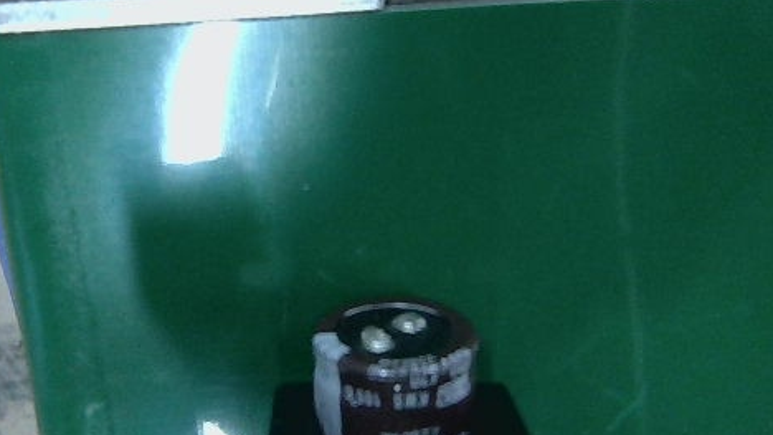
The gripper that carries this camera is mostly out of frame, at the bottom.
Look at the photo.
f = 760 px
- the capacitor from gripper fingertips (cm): 3
